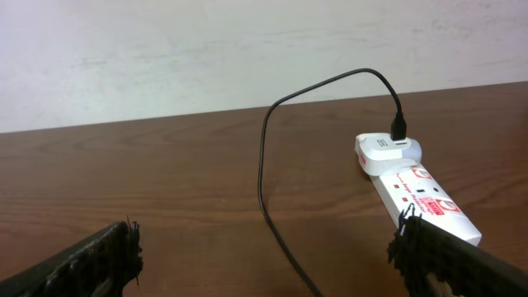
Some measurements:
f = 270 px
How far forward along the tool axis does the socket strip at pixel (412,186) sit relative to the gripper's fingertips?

19.5 centimeters

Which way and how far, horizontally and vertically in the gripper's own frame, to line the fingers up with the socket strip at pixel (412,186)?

right by 17.6 centimeters, down by 10.0 centimeters

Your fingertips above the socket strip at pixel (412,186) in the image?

no

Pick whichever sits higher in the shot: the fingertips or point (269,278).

the fingertips

